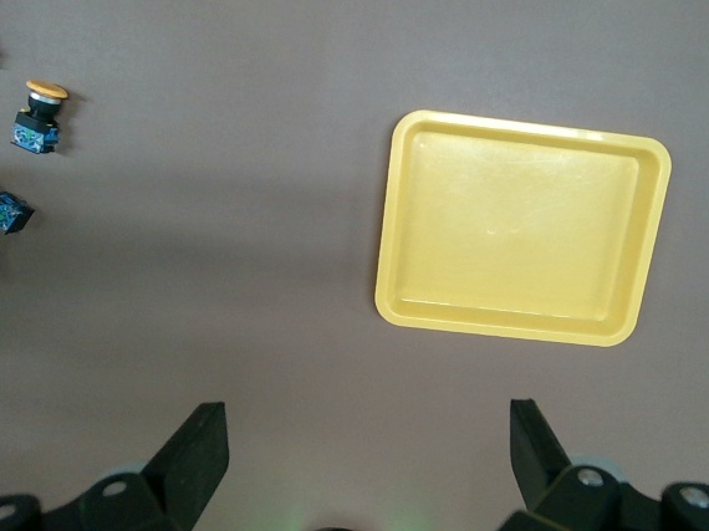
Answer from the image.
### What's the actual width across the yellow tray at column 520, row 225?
About 331 mm

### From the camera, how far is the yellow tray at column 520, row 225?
About 605 mm

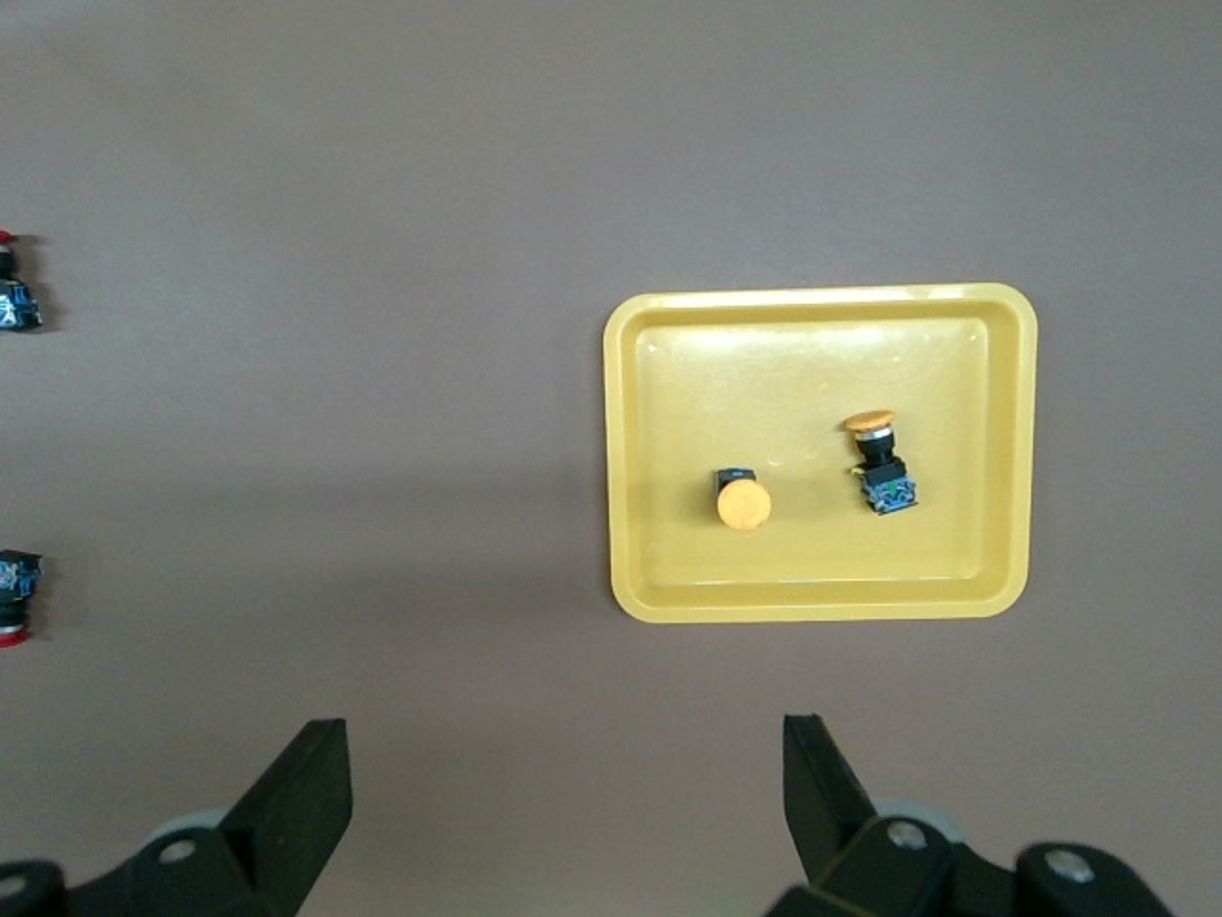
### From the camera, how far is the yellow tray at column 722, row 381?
About 603 mm

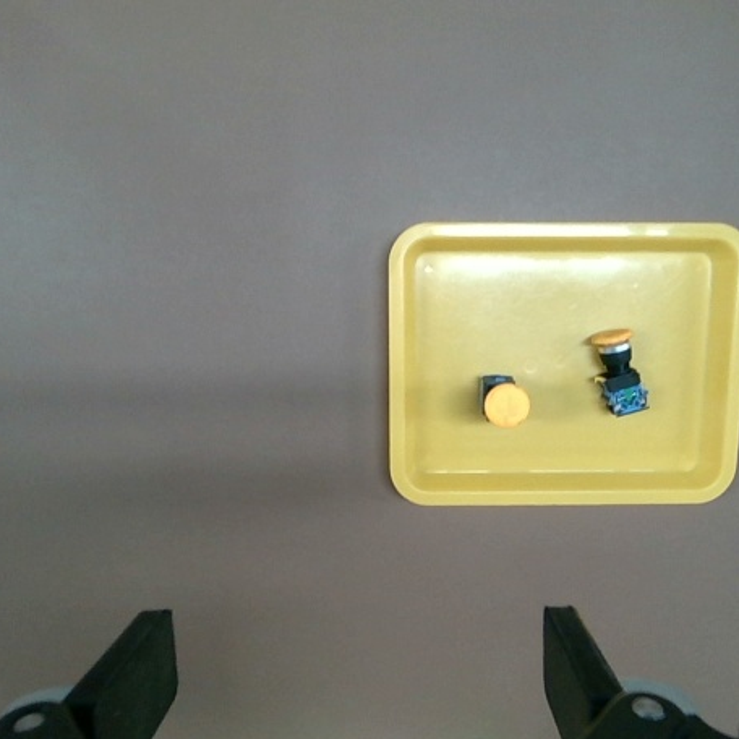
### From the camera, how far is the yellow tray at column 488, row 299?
About 599 mm

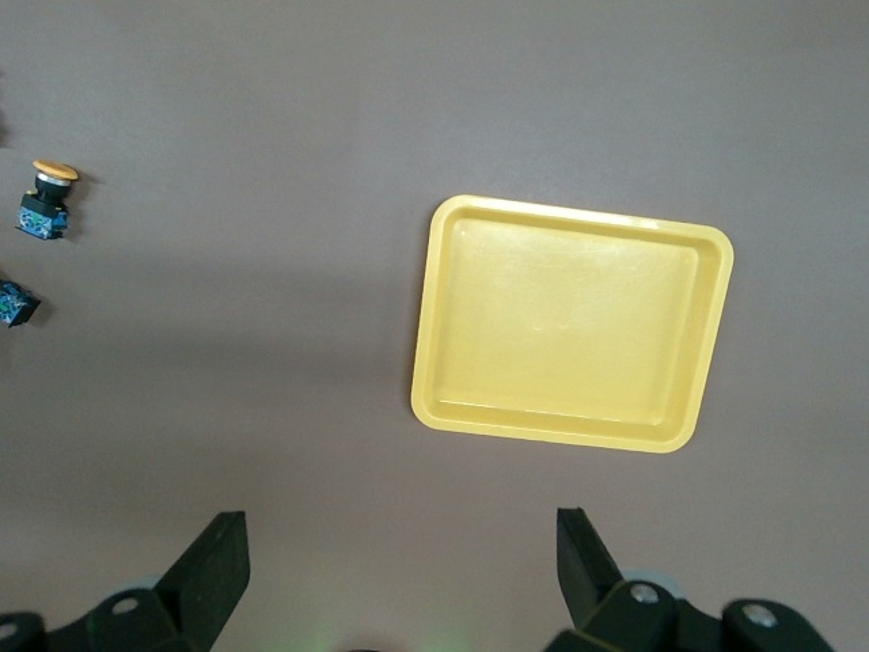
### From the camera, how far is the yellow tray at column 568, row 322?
About 608 mm

